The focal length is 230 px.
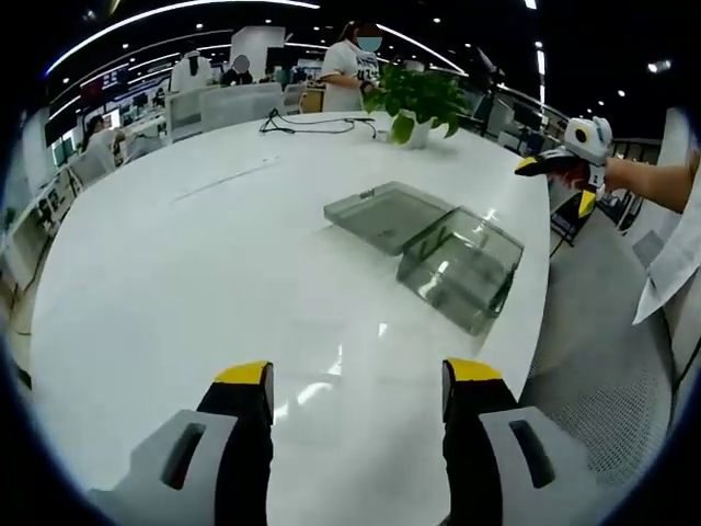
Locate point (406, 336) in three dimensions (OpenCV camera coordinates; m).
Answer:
(0.048, 0.070, 0.204)

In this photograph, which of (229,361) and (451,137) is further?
(451,137)

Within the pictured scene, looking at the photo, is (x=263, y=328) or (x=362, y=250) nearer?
(x=263, y=328)

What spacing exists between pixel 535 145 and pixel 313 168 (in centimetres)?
528.5

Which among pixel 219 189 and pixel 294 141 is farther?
pixel 294 141

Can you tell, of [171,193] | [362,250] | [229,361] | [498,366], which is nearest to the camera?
[229,361]

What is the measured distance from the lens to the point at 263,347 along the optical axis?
0.177 meters

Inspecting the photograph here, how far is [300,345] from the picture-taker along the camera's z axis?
7.30 inches

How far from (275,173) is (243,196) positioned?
4.08 inches

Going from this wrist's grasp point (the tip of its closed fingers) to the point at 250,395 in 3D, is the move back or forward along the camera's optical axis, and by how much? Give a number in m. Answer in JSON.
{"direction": "back", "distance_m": 0.043}

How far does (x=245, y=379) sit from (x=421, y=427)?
0.461ft

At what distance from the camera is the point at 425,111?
571mm

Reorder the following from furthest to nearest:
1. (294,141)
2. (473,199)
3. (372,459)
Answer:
(294,141)
(473,199)
(372,459)

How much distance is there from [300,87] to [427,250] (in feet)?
9.735

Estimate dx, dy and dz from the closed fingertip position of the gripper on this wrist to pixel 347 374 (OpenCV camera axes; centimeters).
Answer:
(-1.0, 3.3, 5.7)

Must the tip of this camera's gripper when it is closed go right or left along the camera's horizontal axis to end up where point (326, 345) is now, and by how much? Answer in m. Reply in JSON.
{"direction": "left", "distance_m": 0.028}

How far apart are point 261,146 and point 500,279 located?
2.108 feet

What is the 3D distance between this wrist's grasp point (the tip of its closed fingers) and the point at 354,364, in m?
0.069

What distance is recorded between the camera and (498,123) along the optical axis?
3721 millimetres

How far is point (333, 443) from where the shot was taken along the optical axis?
0.424ft

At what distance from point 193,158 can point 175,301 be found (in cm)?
51.6

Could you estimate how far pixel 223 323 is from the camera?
0.186m

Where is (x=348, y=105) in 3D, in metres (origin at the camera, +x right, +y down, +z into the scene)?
(-0.047, -1.057, 1.314)

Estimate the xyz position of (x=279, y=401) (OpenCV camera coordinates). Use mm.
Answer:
(-58, 108, 147)

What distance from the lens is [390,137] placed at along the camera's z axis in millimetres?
696

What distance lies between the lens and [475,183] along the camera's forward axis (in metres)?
0.536

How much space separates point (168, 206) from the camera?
0.309 metres
